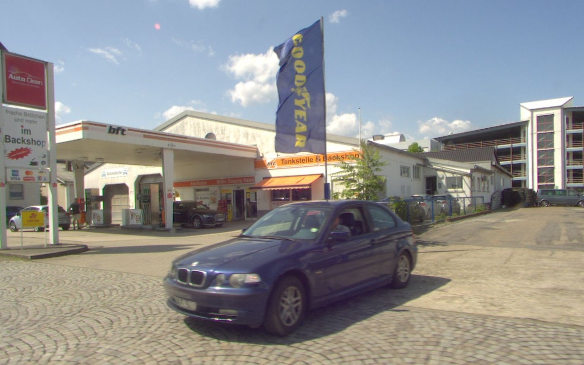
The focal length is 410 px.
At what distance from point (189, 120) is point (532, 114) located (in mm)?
59961

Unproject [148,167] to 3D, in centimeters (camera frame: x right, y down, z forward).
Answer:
(-1199, -118, 3444)

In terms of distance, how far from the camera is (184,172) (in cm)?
3205

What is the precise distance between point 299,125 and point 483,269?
5.51 meters

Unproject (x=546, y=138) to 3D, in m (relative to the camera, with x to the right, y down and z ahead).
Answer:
(41.61, -6.86, 66.32)

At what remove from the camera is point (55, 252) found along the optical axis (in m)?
11.6

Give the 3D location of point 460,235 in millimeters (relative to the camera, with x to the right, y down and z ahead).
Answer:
(6067, 1844, 14488)

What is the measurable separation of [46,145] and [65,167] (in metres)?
57.0

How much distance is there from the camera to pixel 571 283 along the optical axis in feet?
21.9

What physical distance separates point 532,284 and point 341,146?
18.3 m

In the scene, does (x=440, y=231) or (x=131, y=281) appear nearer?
(x=131, y=281)

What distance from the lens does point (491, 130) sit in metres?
71.5

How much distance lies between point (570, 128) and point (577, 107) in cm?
366

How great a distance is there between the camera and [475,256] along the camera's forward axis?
10262 millimetres

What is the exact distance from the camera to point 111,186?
38.2 meters

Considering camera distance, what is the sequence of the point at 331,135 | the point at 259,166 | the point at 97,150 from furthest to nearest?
the point at 259,166 > the point at 331,135 > the point at 97,150

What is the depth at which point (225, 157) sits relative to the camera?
2778cm

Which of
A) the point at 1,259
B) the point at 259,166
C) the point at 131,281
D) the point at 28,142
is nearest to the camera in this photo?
the point at 131,281

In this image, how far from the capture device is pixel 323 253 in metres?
4.78

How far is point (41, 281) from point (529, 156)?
247ft

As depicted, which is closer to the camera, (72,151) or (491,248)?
(491,248)

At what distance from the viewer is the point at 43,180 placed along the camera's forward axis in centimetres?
1377
